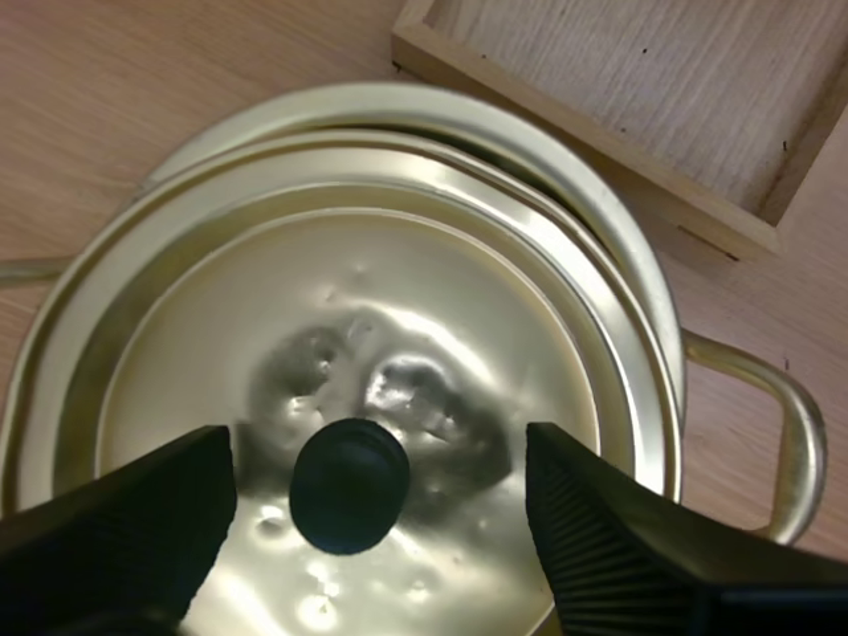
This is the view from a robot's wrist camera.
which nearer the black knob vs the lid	black knob
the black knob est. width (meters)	0.027
